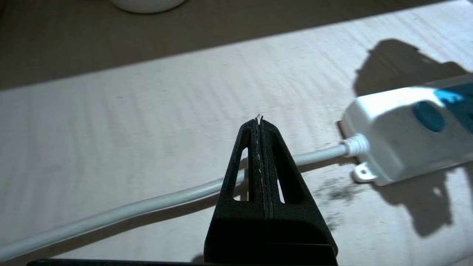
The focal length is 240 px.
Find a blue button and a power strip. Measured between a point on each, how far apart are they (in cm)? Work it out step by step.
Blue button: at (427, 115), depth ≈ 15.3 cm
Power strip: at (412, 120), depth ≈ 15.4 cm
Offset across the image ≈ 1.0 cm
Depth offset = 15.4 − 15.3 = 0.1 cm
Total distance = √(offset across the image² + depth offset²) = √(1.0² + 0.1²) = 1.0 cm
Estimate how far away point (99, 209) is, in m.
0.16
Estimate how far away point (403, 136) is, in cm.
14.9
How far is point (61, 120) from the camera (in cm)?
19.4
